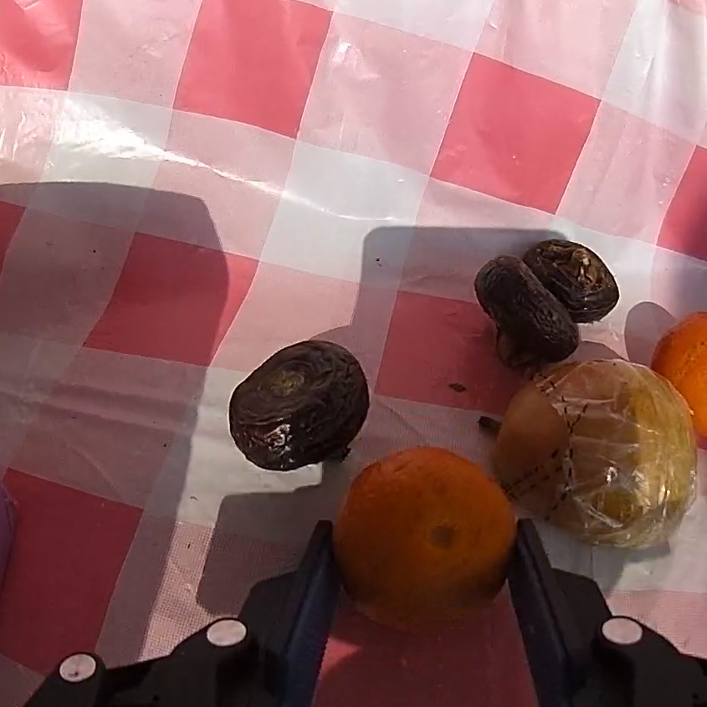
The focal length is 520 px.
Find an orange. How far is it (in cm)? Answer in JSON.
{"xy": [422, 540], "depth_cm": 9.8}
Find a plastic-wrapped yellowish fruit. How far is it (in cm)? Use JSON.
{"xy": [594, 449], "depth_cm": 12.8}
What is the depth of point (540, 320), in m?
0.161
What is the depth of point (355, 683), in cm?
10.8
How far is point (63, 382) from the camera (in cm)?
14.9
